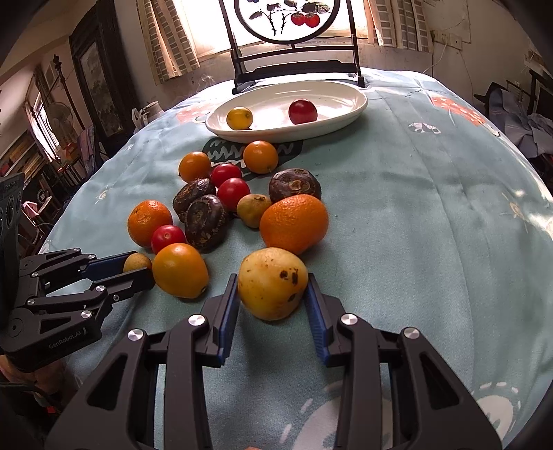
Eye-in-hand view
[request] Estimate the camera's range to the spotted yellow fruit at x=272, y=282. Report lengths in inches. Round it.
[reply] 4 in.
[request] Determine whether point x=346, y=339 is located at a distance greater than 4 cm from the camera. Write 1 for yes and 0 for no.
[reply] 1
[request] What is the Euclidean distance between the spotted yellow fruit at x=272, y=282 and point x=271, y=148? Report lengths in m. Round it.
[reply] 0.15 m.
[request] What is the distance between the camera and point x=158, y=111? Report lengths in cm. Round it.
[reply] 91 cm.
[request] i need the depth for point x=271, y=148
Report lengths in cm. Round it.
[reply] 21 cm.
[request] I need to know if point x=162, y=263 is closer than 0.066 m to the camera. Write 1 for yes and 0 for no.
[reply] 0
